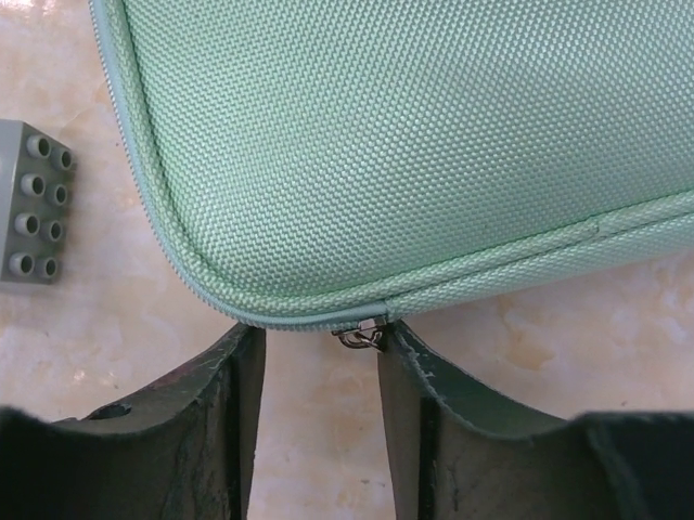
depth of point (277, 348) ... 20.2cm
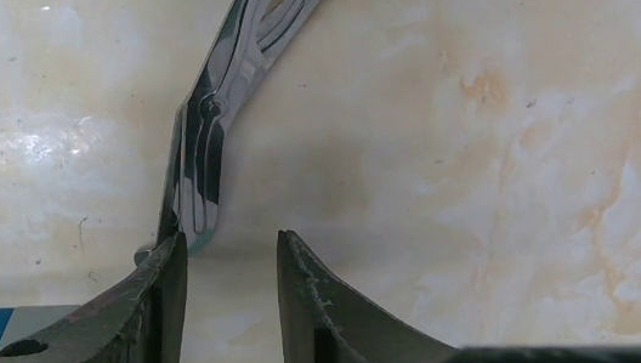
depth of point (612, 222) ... 18.4cm
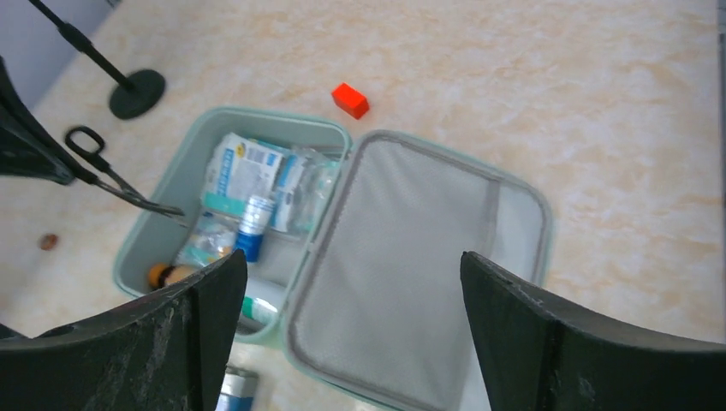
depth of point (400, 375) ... 32.2cm
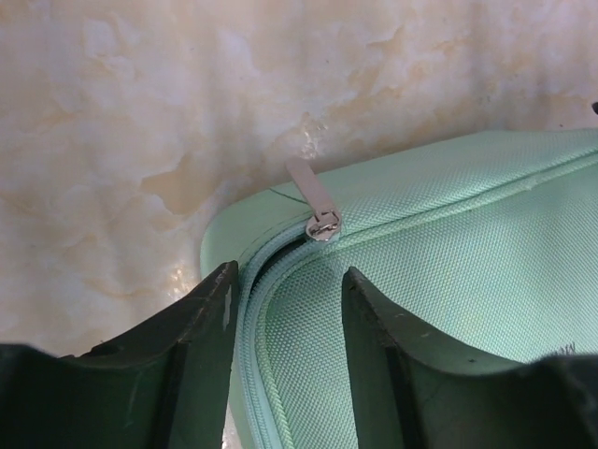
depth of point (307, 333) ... 14.9cm
